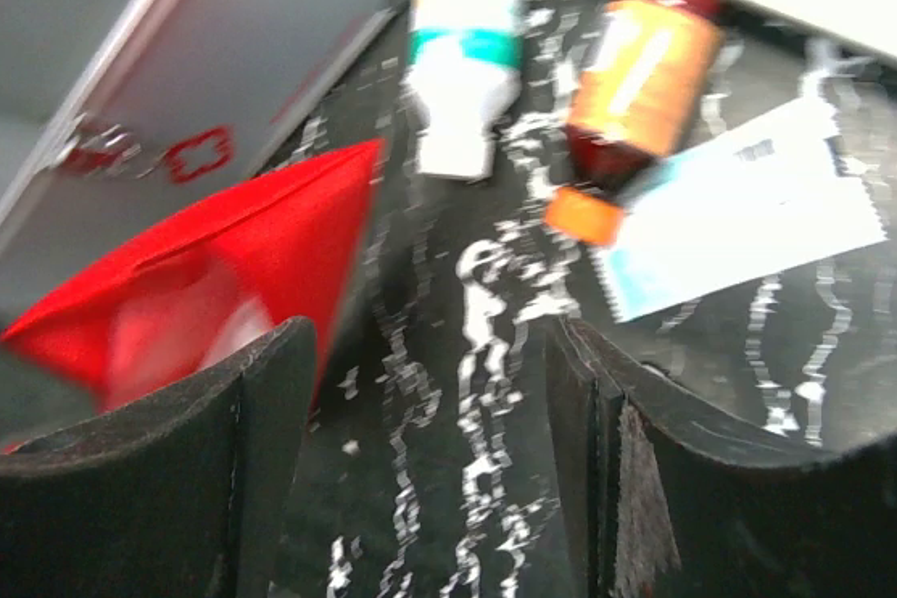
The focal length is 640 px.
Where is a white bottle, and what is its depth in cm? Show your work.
Position in the image: (467, 5)
Edges: (411, 48), (518, 53)
Size in pixels = √((518 − 411)² + (53 − 48)²) = 107 px
Real size ≈ 4.5 cm
Depth = focal length × real size ÷ size in pixels = 640 × 4.5 ÷ 107 = 26.9 cm
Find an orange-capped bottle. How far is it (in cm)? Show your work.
Position in the image: (661, 37)
Edges: (579, 89), (683, 129)
Size in pixels = √((683 − 579)² + (129 − 89)²) = 111 px
Real size ≈ 4.1 cm
Depth = focal length × real size ÷ size in pixels = 640 × 4.1 ÷ 111 = 23.6 cm
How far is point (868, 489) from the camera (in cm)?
4.1
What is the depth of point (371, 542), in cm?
33.1
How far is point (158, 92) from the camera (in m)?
0.258
